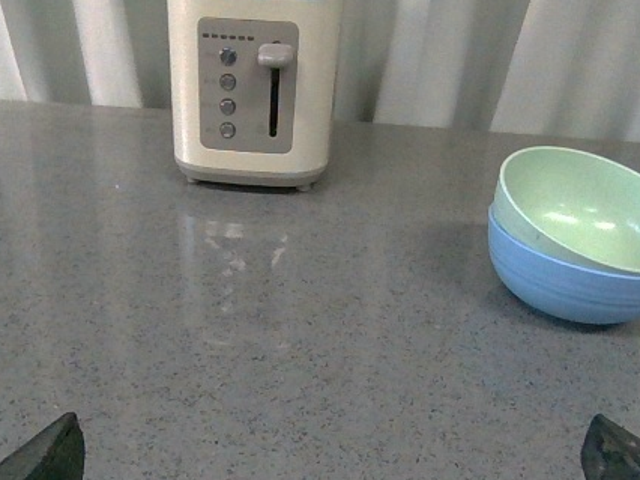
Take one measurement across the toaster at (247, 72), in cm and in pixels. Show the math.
Real size ≈ 14.0 cm
Edge pixels: (171, 66), (333, 79)
Size in pixels = √((333 − 171)² + (79 − 66)²) = 163 px
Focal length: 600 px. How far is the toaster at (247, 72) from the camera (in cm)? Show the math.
Distance from the camera = focal length × real size / size in pixels = 600 × 14.0 / 163 = 51.5 cm
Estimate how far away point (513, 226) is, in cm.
38.4
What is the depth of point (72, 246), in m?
0.47
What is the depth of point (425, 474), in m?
0.28
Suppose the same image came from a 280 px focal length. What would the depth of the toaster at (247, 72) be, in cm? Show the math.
Distance from the camera = focal length × real size / size in pixels = 280 × 14.0 / 163 = 24.0 cm
